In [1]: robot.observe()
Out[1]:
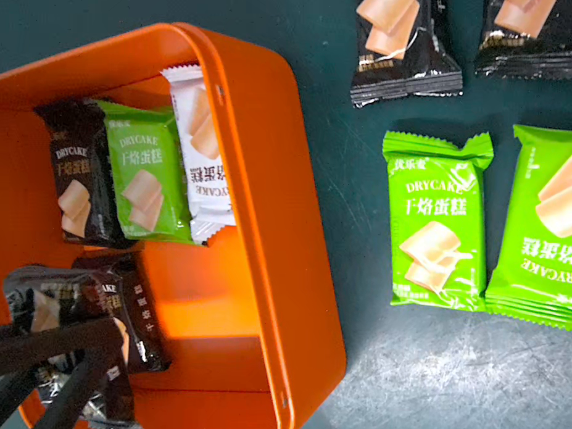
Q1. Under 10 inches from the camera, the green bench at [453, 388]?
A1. Yes.

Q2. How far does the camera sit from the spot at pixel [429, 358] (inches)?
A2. 8.2

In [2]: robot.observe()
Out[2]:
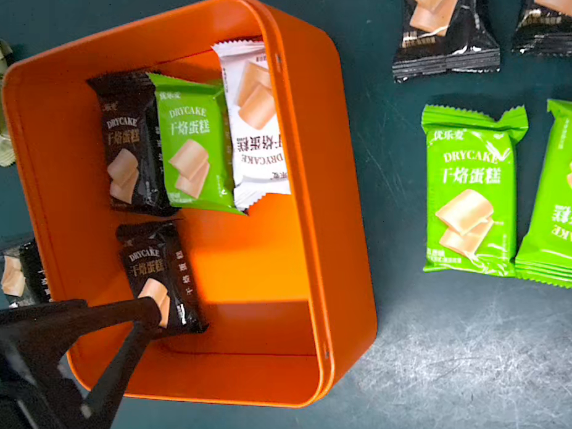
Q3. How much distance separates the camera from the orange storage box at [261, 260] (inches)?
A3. 11.3

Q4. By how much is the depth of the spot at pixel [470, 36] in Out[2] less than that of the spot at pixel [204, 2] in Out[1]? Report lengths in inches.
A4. 2.8

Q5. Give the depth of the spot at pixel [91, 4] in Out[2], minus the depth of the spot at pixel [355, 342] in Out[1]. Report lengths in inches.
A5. 4.3

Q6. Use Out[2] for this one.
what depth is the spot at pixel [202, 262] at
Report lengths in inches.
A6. 12.5

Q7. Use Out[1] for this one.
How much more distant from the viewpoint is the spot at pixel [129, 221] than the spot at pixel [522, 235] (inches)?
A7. 4.9

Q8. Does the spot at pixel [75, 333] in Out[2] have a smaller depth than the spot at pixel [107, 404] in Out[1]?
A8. Yes.

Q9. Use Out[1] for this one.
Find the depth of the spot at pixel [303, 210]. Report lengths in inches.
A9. 8.7

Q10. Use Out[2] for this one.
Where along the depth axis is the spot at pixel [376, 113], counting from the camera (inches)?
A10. 9.1

